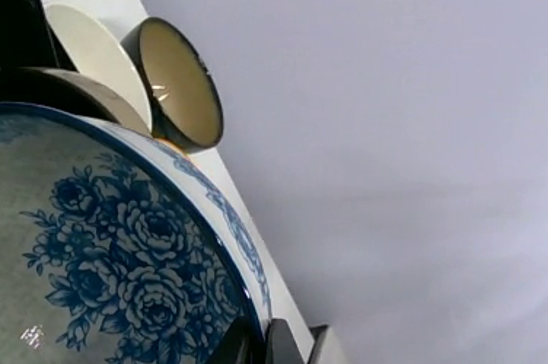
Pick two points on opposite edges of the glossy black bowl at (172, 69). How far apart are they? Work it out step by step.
Actual size ~ 12.2 cm
Edge pixels: (152, 18), (198, 150)
Apparent size = sqrt((198 - 152)**2 + (150 - 18)**2) = 140 px
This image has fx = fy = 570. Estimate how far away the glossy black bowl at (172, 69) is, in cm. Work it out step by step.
Depth = focal length * actual size / apparent size = 570 * 12.2 / 140 = 49.7 cm
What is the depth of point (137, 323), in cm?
18.1
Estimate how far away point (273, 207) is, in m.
0.754
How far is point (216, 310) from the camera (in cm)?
16.7
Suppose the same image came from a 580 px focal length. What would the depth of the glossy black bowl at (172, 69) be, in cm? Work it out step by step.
Depth = focal length * actual size / apparent size = 580 * 12.2 / 140 = 50.5 cm
